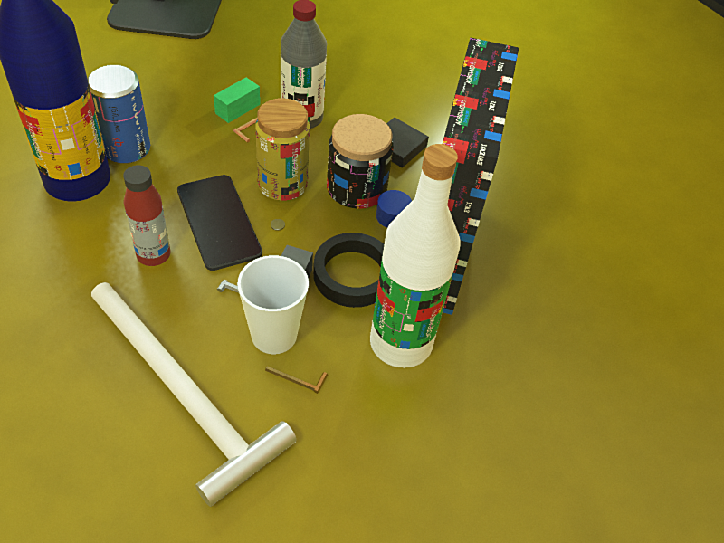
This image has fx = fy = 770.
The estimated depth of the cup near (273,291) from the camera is 899 millimeters.
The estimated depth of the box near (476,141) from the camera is 763 millimeters.
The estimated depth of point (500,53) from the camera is 858 millimeters.
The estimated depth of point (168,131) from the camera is 1123 millimeters.
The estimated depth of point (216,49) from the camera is 1253 millimeters.
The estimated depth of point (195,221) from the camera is 1009 millimeters.
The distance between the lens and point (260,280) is 878 millimeters.
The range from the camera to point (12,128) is 1103 millimeters.
